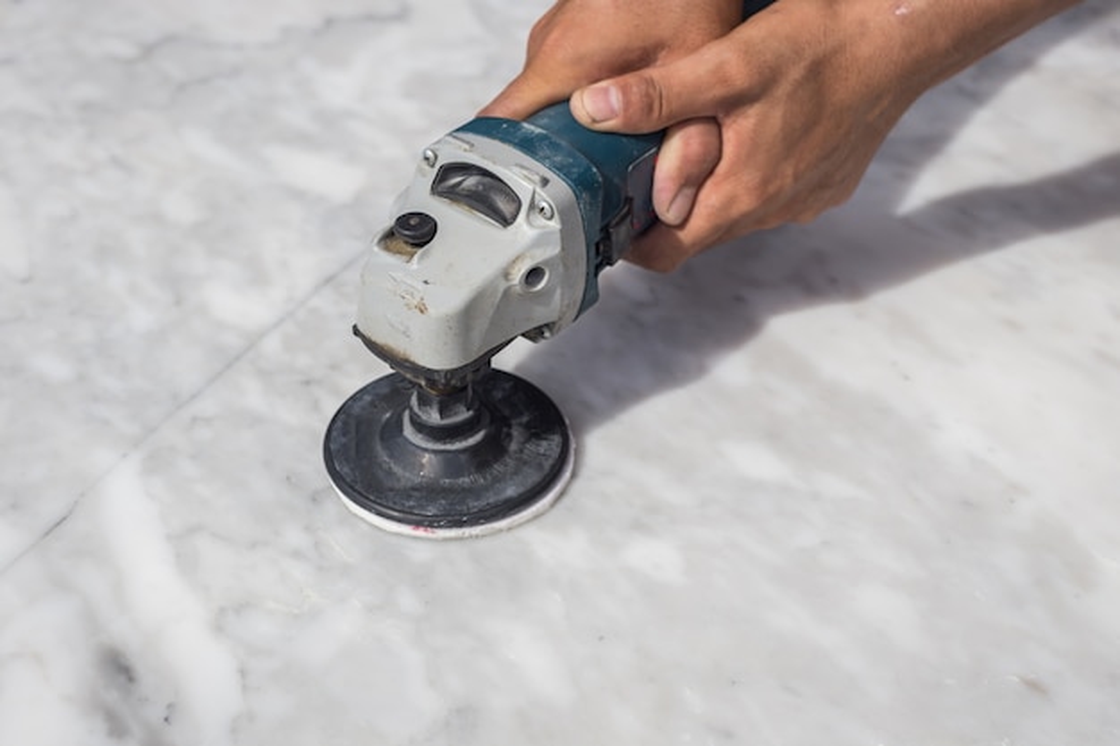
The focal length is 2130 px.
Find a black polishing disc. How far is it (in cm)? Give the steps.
Location: (453, 466)
Opposite edges: (326, 462), (573, 455)
Size in pixels = √((573 - 326)² + (462 - 455)²) = 247 px
Physical size ≈ 10.0 cm
Depth = focal length × physical size / size in pixels = 2130 × 10.0 / 247 = 86.2 cm
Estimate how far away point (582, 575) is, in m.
0.844
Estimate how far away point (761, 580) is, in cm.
84.7
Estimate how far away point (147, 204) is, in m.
1.023
